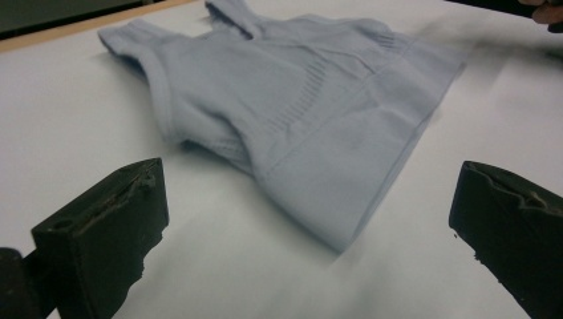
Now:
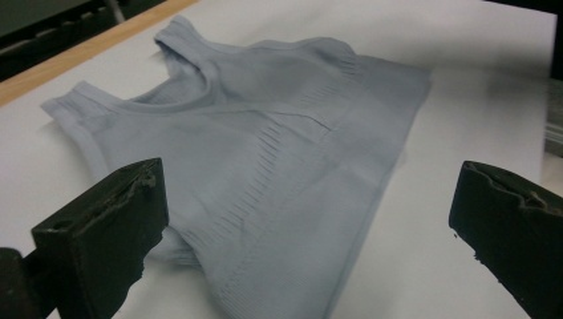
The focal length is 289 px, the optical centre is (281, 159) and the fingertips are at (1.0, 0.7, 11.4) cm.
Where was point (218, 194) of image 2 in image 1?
[265, 105]
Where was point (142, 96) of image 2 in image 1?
[193, 37]
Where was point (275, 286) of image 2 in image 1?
[317, 183]
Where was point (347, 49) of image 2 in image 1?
[386, 28]
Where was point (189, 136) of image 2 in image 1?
[240, 59]
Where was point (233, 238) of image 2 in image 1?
[279, 135]
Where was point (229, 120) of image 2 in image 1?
[278, 52]
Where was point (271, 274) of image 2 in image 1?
[314, 172]
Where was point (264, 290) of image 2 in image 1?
[307, 183]
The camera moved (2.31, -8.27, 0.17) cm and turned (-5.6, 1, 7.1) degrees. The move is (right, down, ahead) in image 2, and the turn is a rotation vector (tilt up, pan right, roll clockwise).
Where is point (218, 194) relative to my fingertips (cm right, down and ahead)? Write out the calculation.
Match in image 1: (265, 105)
Lens distortion: small
Corrected for the turn = (265, 105) rotated by (5.6, -1, -7.1) degrees = (251, 78)
Parallax in y = 78 - 194 = -116 px
Pixels from centre = 78 - 159 = -81 px
Depth = (focal length * move down - pixels from centre * move ahead) / parallax = (289 * (-8.27) - (-81) * 0.17) / (-116) = (-2390.03 - (-13.77)) / (-116) = -2376.26 / (-116) = 20.5 cm
Right of the camera = (x - centre x) * depth / focal length = (218 - 281) * 20.5 / 289 = -4.5 cm
Down from the camera = (y - centre y) * depth / focal length = (194 - 159) * 20.5 / 289 = 2.5 cm
From the fingertips = (right, down, depth) - fingertips = (-4.5, 2.5, 20.5) - (1.0, 0.7, 11.4) = (-5.5, 1.8, 9.1) cm
Between the fingers? no
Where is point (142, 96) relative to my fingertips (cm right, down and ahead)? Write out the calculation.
Match in image 1: (193, 37)
Lens distortion: small
Corrected for the turn = (193, 37) rotated by (5.6, -1, -7.1) degrees = (166, 14)
Parallax in y = 14 - 96 = -82 px
Pixels from centre = 14 - 159 = -145 px
Depth = (focal length * move down - pixels from centre * move ahead) / parallax = (289 * (-8.27) - (-145) * 0.17) / (-82) = (-2390.03 - (-24.65)) / (-82) = -2365.38 / (-82) = 28.8 cm
Right of the camera = (x - centre x) * depth / focal length = (142 - 281) * 28.8 / 289 = -13.9 cm
Down from the camera = (y - centre y) * depth / focal length = (96 - 159) * 28.8 / 289 = -6.3 cm
From the fingertips = (right, down, depth) - fingertips = (-13.9, -6.3, 28.8) - (1.0, 0.7, 11.4) = (-14.9, -7.0, 17.4) cm
Between the fingers? no
